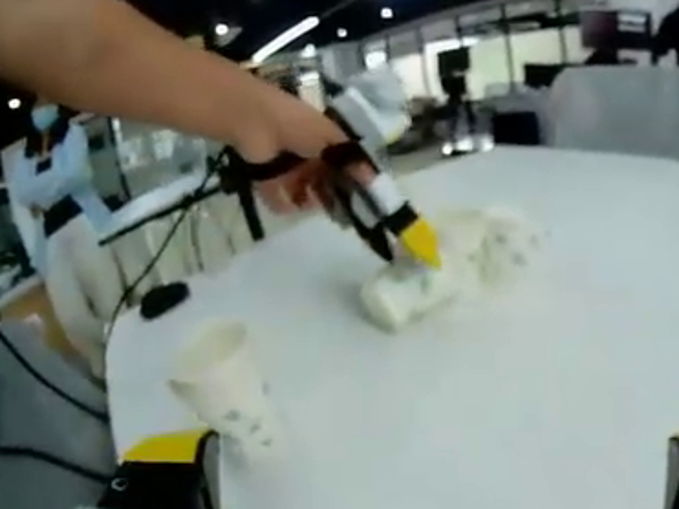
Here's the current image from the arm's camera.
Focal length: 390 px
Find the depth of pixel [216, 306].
roughly 56.1 centimeters
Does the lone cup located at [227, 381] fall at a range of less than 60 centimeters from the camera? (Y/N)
Y
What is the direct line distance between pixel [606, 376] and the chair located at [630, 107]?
roughly 92.9 centimeters
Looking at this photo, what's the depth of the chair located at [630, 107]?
roughly 77.5 centimeters
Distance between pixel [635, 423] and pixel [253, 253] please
roughly 66.8 centimeters
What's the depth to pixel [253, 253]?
roughly 73.7 centimeters
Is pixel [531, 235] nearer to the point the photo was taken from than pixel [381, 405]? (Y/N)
N
